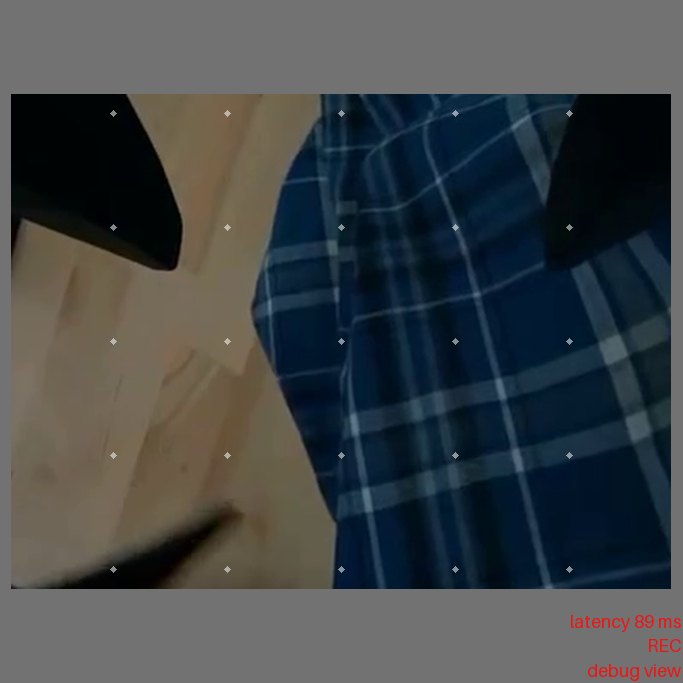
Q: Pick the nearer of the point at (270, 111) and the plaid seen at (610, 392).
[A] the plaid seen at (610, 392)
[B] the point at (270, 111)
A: [A] the plaid seen at (610, 392)
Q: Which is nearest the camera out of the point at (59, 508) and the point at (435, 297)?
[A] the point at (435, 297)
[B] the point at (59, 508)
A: [A] the point at (435, 297)
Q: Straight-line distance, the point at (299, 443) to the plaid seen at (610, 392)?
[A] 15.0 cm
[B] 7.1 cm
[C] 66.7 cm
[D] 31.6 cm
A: [A] 15.0 cm
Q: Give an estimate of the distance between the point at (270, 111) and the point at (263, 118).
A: 0.5 cm
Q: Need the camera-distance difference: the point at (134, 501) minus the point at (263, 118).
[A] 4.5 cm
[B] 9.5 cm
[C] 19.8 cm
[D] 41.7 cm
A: [A] 4.5 cm
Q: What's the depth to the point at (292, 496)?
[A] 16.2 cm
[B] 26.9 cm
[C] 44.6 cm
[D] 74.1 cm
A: [B] 26.9 cm
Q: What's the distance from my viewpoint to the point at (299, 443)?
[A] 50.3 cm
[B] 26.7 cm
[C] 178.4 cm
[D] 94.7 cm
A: [B] 26.7 cm
